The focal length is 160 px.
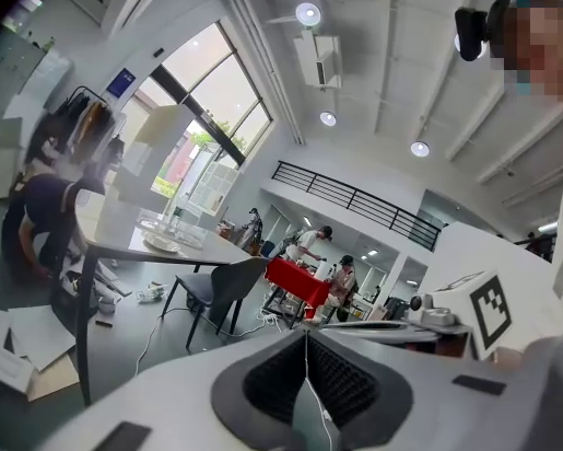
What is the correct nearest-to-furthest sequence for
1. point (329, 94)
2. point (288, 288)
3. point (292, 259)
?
point (288, 288) → point (292, 259) → point (329, 94)

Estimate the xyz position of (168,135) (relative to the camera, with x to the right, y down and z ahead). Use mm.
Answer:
(-1453, -1174, 1837)

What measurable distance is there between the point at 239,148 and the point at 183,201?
4.623 metres

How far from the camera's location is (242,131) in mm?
4760

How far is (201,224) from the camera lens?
3.269 metres

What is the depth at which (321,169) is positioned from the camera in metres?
5.606

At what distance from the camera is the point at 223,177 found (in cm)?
373.0

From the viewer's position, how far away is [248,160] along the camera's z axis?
5077 mm

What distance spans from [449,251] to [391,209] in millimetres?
2119

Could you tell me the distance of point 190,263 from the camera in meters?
0.675

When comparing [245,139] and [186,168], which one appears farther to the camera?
[245,139]

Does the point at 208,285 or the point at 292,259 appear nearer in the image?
the point at 208,285

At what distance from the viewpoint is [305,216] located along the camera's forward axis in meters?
6.492

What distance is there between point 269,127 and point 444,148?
19.049 feet

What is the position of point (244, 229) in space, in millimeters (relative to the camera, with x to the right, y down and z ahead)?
(-1241, 117, 5488)

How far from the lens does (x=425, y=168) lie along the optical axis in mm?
4321

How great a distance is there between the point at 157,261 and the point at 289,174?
5832 mm

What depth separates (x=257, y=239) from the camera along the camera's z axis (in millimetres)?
5777

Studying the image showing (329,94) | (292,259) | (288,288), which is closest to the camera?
(288,288)

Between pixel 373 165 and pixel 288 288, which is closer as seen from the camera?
pixel 288 288

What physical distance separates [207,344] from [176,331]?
9.94 inches

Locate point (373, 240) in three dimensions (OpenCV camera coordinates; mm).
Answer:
(2906, 424, 4704)

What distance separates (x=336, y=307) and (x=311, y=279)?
0.952 m
